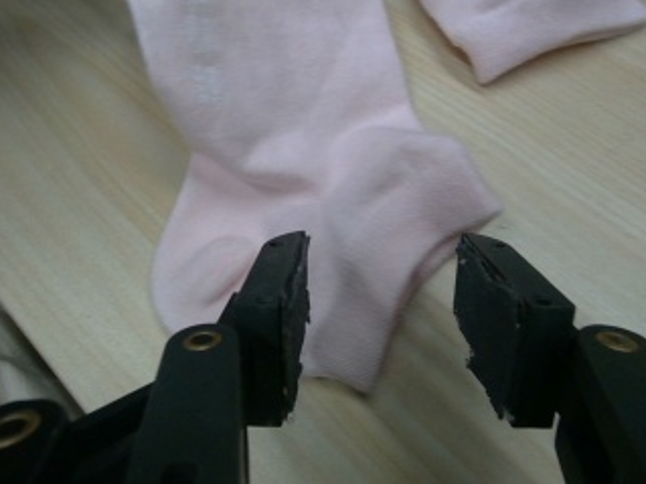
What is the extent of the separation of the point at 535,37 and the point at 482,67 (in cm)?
2.1

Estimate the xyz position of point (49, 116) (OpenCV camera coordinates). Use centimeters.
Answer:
(-9.9, -4.6, 16.3)

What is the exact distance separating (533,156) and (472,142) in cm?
1.9

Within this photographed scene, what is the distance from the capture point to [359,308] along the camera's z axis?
0.405ft

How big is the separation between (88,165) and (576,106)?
0.535ft

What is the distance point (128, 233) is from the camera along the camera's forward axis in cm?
14.2

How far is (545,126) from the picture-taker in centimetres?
13.6

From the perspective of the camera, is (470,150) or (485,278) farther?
(470,150)

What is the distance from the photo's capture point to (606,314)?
0.379ft

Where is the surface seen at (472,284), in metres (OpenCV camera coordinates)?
(0.031, 0.009, 0.088)

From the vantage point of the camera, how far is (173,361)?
0.064 m

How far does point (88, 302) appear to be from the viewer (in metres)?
0.135

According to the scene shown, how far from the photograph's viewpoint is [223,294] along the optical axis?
0.426 ft

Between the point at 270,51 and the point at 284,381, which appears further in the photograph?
the point at 270,51

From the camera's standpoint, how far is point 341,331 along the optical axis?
0.400 feet

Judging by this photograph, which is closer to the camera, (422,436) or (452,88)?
(422,436)

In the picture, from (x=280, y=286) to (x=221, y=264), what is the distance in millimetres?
61

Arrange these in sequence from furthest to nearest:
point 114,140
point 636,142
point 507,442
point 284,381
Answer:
point 114,140
point 636,142
point 507,442
point 284,381

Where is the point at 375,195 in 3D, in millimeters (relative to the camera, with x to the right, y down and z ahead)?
(16, -14, 135)

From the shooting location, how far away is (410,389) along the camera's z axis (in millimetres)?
115

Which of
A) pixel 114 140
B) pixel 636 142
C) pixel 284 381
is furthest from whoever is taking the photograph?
pixel 114 140

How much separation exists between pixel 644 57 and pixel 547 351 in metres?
0.128

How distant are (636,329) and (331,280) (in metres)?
0.084
